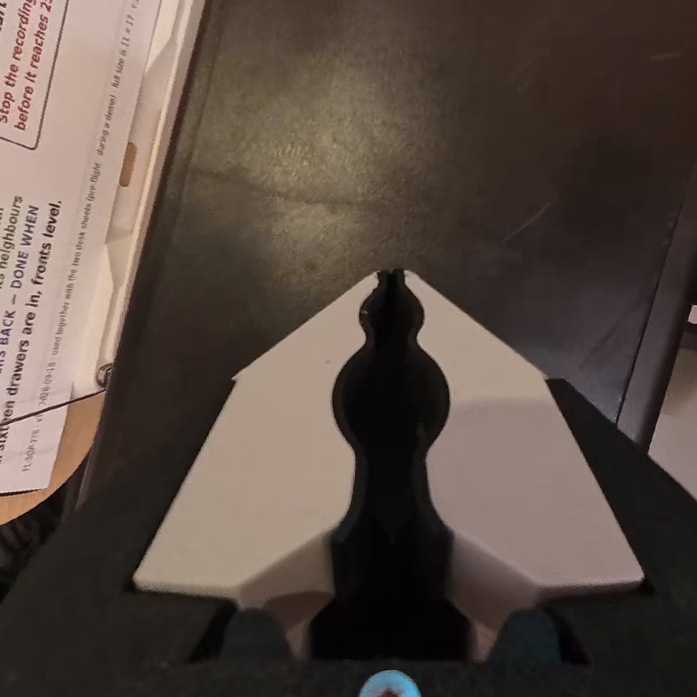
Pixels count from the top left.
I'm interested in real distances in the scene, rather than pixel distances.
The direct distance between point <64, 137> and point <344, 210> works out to 5.6 inches.
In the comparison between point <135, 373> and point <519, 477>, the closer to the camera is point <519, 477>.
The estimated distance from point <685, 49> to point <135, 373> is 7.2 inches.
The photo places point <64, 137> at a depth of 8.9 inches.
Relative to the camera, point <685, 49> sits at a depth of 5.4 inches.
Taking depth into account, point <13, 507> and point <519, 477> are 9.9 inches apart.
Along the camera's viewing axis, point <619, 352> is 5.7 inches out.
